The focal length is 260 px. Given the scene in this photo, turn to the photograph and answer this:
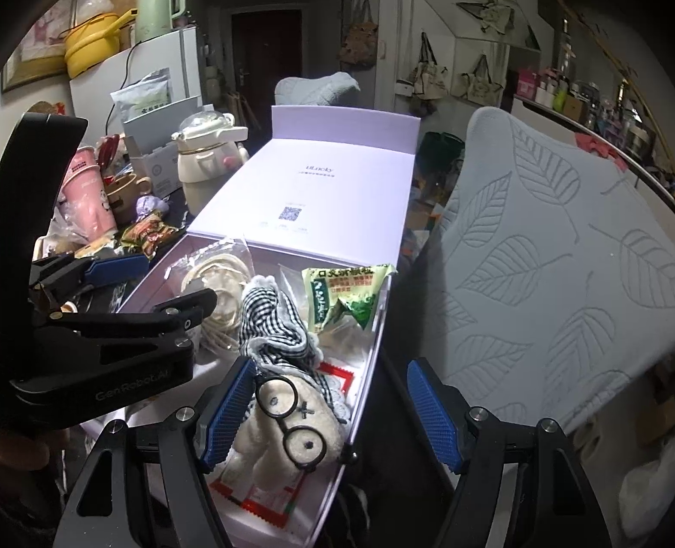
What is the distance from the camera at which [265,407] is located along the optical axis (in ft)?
0.363

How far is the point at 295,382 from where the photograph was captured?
0.399ft

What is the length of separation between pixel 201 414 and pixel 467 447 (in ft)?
0.279

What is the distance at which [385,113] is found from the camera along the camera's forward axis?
310 millimetres

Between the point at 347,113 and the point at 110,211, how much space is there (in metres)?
0.422

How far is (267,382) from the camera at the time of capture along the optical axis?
0.120 m

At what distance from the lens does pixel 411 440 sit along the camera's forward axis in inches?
6.64

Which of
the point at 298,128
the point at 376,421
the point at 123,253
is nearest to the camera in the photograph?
the point at 376,421

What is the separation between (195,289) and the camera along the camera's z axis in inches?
7.65

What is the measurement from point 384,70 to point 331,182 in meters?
1.663

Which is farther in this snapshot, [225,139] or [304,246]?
[225,139]

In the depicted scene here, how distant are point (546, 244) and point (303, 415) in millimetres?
349

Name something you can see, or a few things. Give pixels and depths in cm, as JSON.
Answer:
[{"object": "cushion", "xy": [552, 262], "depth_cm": 26.0}]

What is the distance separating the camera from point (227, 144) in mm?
313

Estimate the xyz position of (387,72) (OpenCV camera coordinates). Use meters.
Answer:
(0.332, -1.339, 1.351)

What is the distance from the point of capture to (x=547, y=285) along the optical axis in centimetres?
26.4

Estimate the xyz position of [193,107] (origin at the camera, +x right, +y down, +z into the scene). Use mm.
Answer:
(-335, -399, 465)

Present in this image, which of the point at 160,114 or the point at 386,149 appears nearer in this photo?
the point at 386,149
